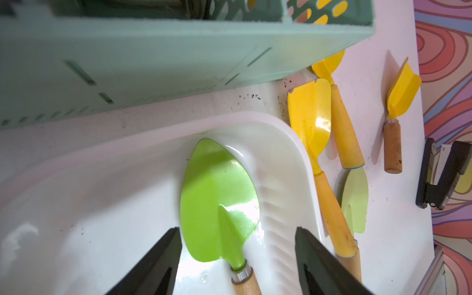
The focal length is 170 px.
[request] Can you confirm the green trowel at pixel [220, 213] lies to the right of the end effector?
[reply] No.
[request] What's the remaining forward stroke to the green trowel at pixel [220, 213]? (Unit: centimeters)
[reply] 4.3 cm.
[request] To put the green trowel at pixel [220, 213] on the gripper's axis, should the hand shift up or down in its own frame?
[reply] Down.
